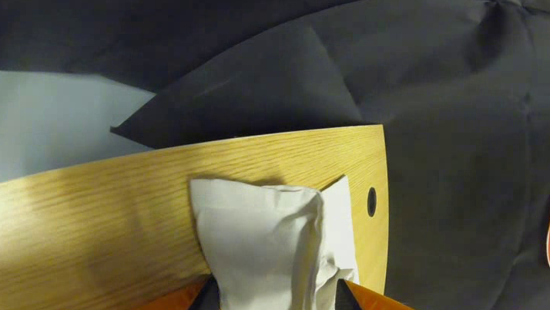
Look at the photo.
The distance between the camera and the black cloth wall at <464, 153> comes out to 38 cm.
Of the surface at <205, 294> and the surface at <378, 53>, the camera is closer to the surface at <205, 294>.
The distance between the lens and the wooden table at <78, 237> is 8 cm.
